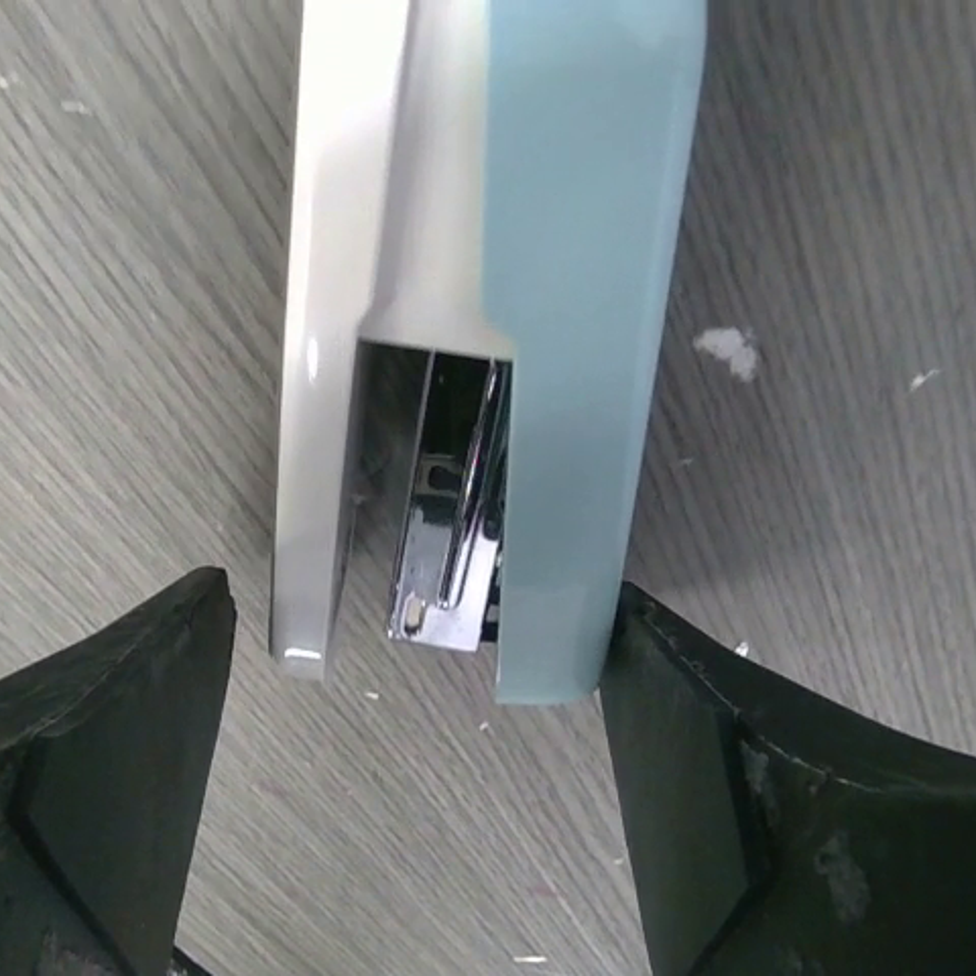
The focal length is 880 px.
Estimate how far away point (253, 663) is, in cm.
17.4
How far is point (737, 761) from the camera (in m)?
0.08
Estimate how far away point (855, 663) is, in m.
0.16
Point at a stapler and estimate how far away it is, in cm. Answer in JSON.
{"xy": [497, 112], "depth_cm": 8.7}
